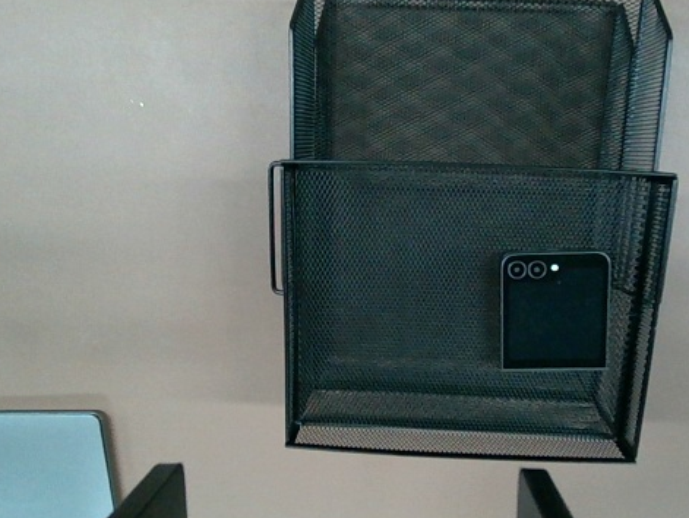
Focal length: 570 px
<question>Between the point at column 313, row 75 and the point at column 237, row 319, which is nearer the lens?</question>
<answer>point at column 313, row 75</answer>
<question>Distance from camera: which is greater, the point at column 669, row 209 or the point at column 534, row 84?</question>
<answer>point at column 534, row 84</answer>
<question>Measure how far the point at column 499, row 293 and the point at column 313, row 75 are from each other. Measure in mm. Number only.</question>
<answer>217</answer>
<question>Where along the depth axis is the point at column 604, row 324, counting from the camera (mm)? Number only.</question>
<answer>363</answer>
